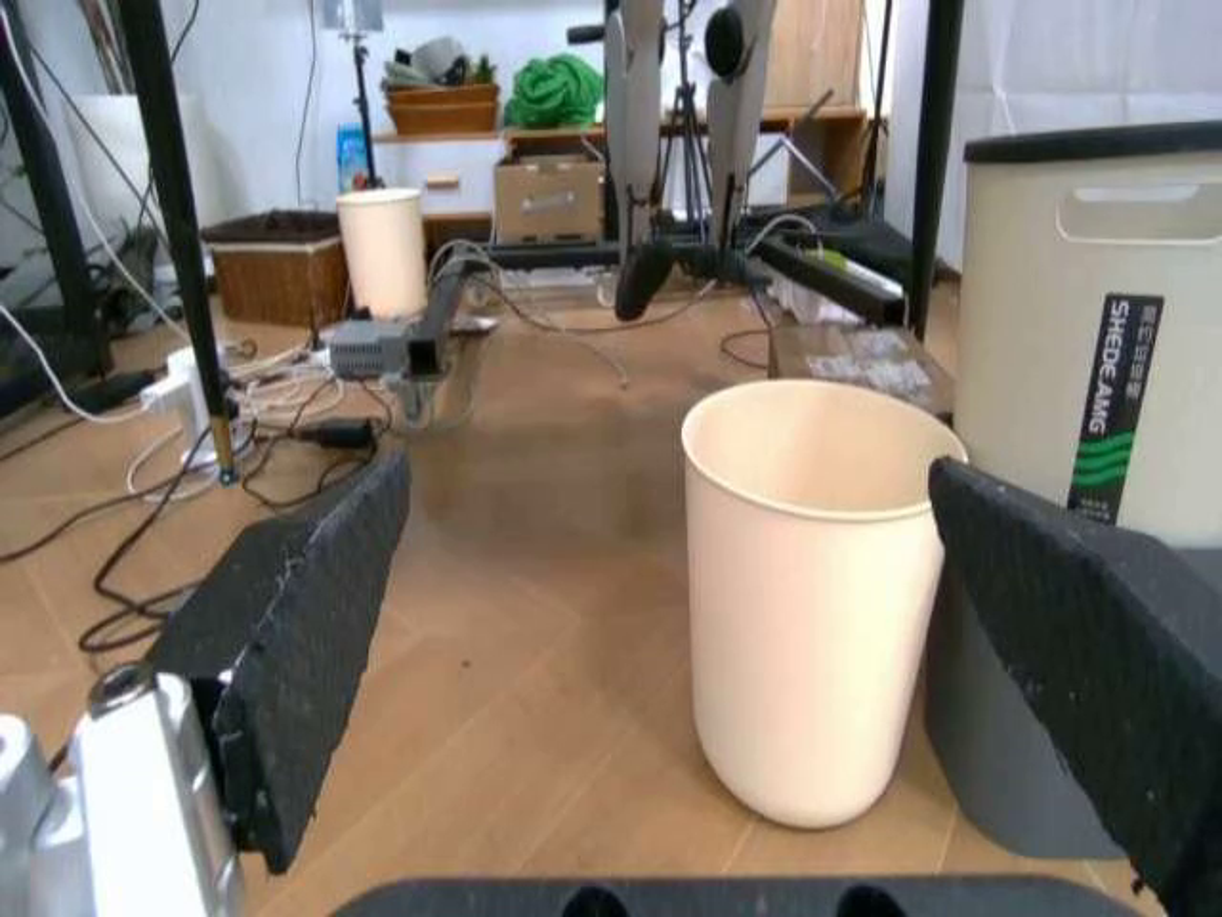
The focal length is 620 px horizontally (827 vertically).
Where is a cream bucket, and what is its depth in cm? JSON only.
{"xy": [810, 595], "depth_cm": 45.1}
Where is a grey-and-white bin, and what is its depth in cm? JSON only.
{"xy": [1096, 480], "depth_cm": 41.6}
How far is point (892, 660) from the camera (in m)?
0.475
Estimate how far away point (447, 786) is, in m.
0.602
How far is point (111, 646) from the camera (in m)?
0.756
